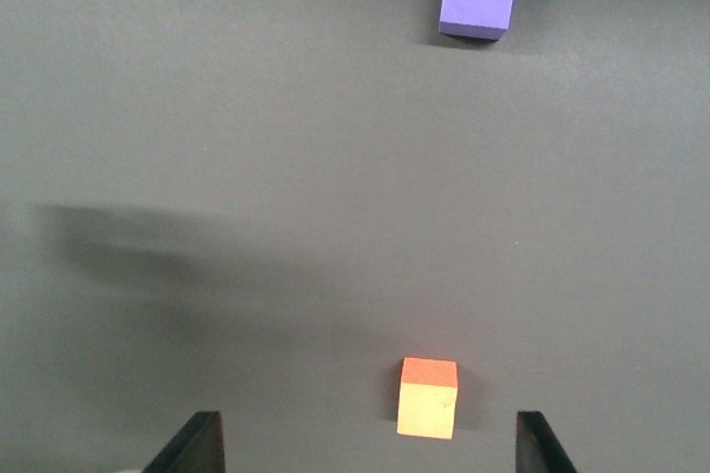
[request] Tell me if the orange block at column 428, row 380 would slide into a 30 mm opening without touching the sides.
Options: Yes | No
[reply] No
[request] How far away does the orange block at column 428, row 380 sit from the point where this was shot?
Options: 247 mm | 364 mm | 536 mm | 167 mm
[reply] 536 mm
